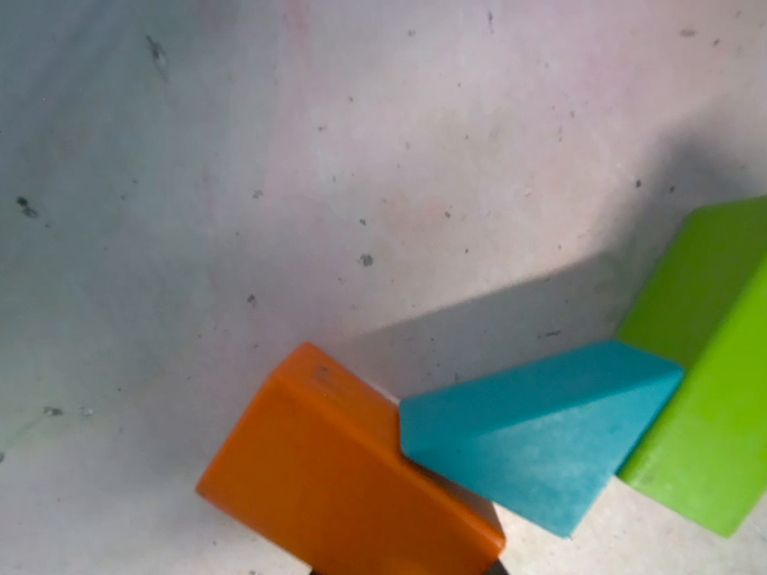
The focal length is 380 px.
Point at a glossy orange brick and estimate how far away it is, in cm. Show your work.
Position in the image: (397, 561)
Endpoints: (313, 567), (399, 444)
Size in the image = √((399 - 313)² + (567 - 444)²) = 150 px
Actual size ≈ 3.0 cm
Depth = focal length · actual size / size in the image = 380 · 3.0 / 150 = 7.6 cm
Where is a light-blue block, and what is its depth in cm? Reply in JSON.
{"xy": [529, 434], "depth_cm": 7.5}
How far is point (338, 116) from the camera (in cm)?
8.7
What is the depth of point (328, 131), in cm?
8.7
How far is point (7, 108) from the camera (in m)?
0.085
